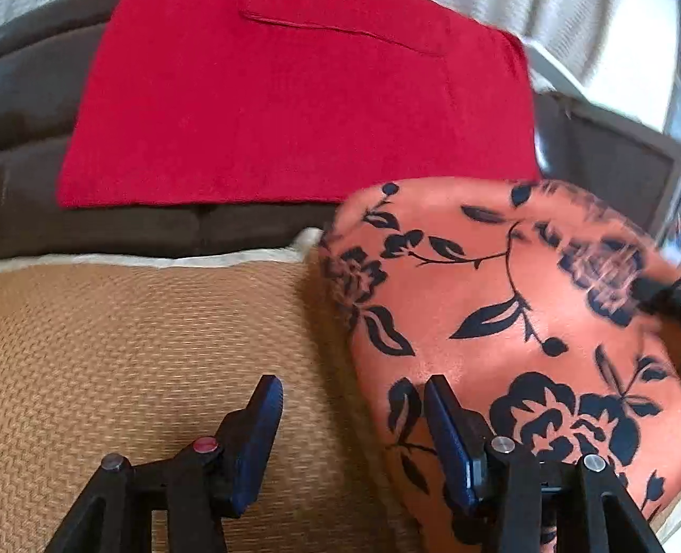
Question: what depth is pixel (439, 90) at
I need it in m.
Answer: 0.492 m or so.

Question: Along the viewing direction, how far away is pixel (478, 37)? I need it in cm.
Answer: It's 50.4 cm away.

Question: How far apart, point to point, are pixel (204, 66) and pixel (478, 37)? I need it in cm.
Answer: My estimate is 53.4 cm.

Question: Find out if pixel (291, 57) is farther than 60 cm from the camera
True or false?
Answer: false

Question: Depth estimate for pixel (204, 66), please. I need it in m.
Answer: Roughly 0.349 m from the viewpoint.

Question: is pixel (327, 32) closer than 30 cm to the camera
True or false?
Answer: false

